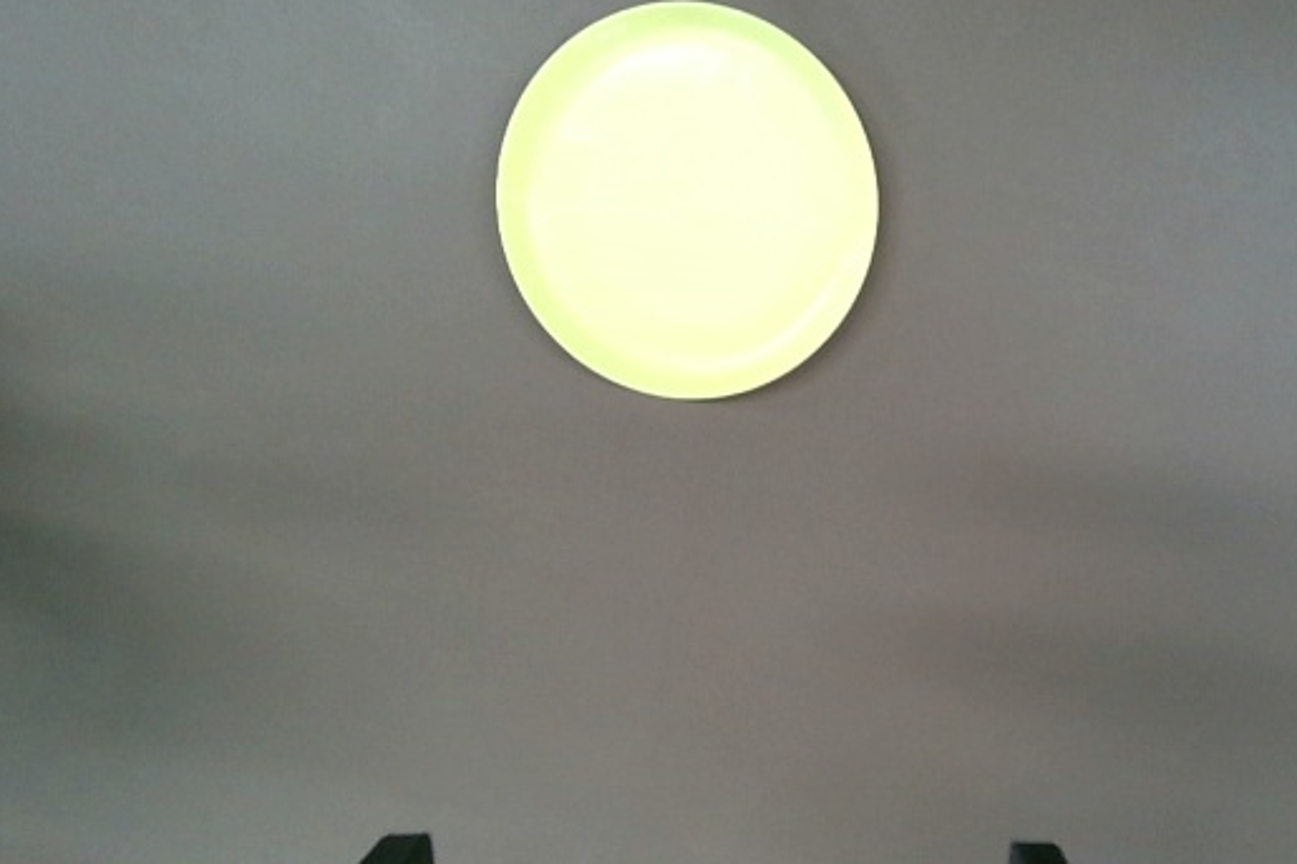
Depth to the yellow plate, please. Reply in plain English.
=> In camera coordinates, the yellow plate has a depth of 0.482m.
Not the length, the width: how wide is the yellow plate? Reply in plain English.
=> Width-wise, the yellow plate comes in at 0.185m.
